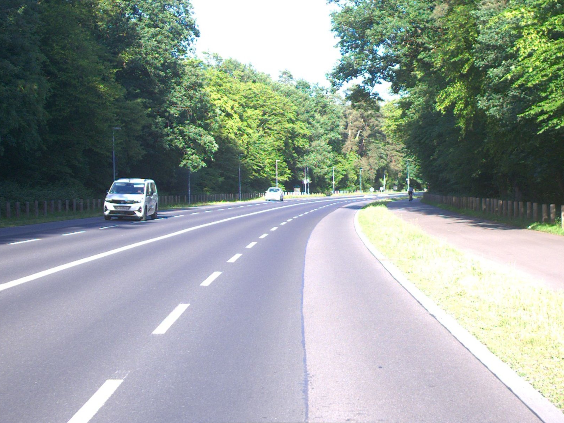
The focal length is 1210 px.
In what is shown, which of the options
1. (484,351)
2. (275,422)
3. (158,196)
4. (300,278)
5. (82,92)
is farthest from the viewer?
(82,92)

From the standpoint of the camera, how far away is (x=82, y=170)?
7836 cm

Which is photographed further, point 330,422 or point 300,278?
point 300,278

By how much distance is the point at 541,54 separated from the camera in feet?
106

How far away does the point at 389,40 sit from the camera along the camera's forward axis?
234 feet

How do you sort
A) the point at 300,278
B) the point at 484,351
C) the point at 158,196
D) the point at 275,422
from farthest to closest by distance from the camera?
the point at 158,196, the point at 300,278, the point at 484,351, the point at 275,422

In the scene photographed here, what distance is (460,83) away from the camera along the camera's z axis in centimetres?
5067

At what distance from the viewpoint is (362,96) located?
71.2 m

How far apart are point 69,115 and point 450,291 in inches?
2251

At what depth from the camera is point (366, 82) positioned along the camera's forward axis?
71.5 meters

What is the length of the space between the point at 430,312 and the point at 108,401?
694cm

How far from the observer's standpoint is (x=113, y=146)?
7093 centimetres

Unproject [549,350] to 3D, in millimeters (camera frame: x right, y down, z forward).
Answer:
(2490, 1284, 11235)

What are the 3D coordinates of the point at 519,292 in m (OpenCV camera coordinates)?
(3.23, 1.09, 16.41)

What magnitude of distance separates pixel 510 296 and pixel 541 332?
372 cm

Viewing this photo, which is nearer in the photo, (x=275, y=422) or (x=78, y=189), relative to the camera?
(x=275, y=422)

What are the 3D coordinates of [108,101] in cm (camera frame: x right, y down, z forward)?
(-1017, -643, 7103)

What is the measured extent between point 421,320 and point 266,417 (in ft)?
20.1

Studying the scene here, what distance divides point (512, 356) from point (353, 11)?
50.8 m

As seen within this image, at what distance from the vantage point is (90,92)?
68074 millimetres

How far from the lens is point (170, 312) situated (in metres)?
14.1

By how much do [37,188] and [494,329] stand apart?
55.7 meters

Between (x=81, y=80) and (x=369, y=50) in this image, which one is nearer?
(x=369, y=50)
